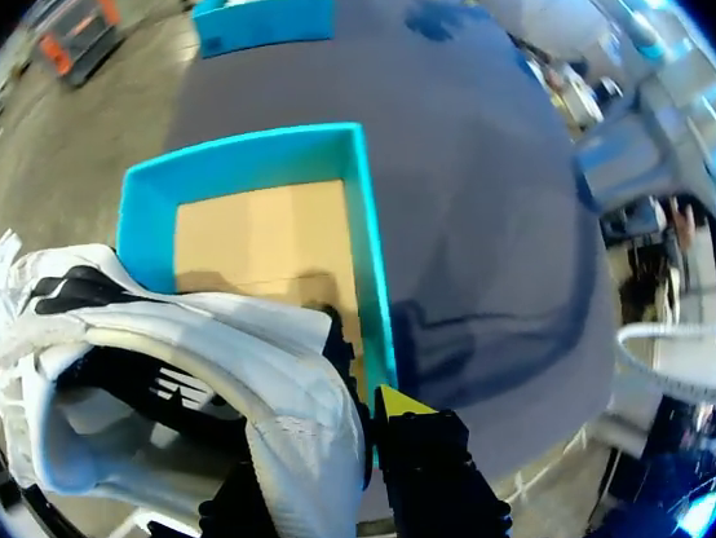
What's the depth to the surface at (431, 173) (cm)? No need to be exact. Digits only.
44
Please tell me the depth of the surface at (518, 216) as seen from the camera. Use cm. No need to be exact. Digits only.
46
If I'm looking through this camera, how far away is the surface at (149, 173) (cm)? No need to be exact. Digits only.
26
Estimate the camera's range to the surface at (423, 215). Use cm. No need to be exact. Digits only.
43
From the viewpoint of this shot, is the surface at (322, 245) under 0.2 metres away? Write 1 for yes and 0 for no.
0
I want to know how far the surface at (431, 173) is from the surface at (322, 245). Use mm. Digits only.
225
